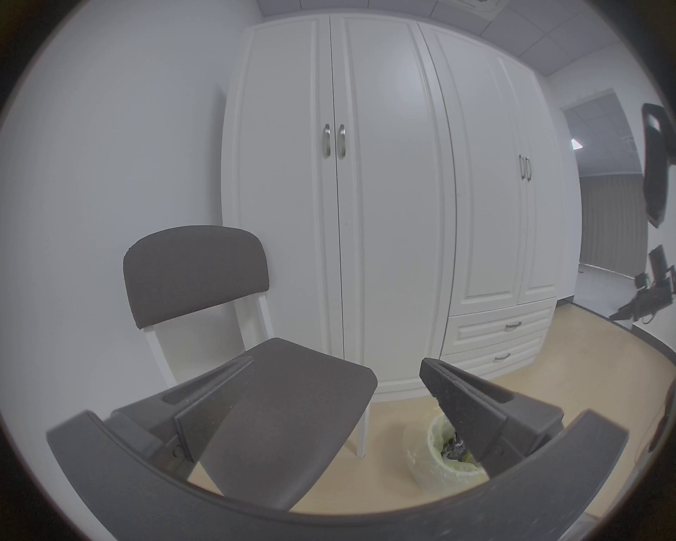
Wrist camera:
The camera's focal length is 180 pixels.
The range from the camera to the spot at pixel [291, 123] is 47.3 cm.
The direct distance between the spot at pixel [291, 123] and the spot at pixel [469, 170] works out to 62.0 cm.
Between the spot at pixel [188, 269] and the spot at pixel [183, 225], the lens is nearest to the spot at pixel [188, 269].
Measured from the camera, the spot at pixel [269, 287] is 56.3 cm away.
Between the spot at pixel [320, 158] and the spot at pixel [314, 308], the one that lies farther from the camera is the spot at pixel [314, 308].
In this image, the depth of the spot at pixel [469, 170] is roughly 49.8 cm.
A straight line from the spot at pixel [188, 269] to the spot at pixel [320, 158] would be 47.4 cm long.
